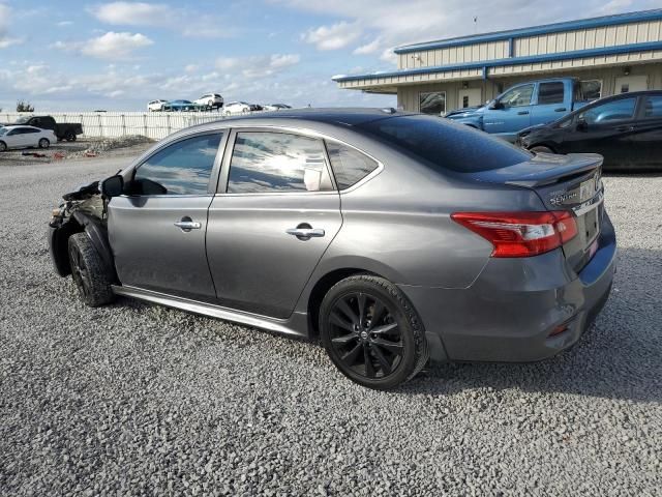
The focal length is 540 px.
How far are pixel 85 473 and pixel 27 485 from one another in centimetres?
24

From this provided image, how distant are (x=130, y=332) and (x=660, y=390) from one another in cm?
352

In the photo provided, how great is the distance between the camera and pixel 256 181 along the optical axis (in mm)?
3459

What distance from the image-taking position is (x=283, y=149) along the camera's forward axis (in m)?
3.37

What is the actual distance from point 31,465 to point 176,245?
5.41 ft

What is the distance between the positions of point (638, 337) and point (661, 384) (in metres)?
0.64

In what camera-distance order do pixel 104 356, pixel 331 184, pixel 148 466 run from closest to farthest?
1. pixel 148 466
2. pixel 331 184
3. pixel 104 356

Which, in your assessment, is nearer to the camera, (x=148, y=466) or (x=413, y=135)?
(x=148, y=466)

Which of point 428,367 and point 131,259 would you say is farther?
point 131,259

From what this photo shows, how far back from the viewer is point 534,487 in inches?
90.8

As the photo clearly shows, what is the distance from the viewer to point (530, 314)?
8.57 feet

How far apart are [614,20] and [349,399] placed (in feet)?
71.7

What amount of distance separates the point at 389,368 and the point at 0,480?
1.95 meters

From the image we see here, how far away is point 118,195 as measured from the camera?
13.7 ft

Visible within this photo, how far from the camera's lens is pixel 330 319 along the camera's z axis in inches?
124

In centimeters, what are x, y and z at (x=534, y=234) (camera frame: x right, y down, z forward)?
(96, -7, 258)

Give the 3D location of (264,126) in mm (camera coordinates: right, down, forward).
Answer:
(-428, -780, 3492)

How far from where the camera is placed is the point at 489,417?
2.84 m

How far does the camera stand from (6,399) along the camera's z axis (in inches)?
127

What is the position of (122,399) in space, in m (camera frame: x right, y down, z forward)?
(-1.22, 0.88, 3.17)

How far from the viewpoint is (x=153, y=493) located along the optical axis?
2373 mm

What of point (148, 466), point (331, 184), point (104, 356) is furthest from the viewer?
point (104, 356)

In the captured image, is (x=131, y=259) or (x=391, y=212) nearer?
(x=391, y=212)
